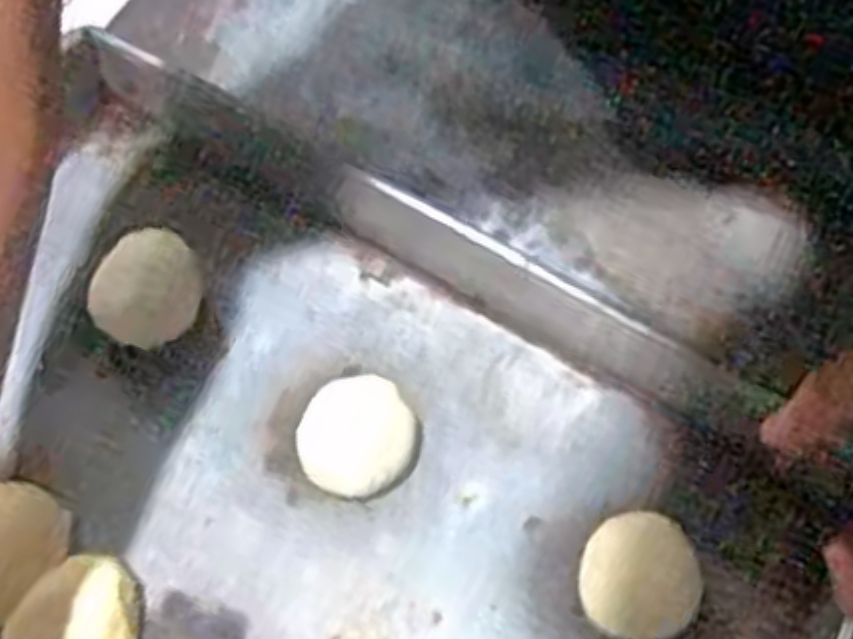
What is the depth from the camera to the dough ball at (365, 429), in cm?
57.5
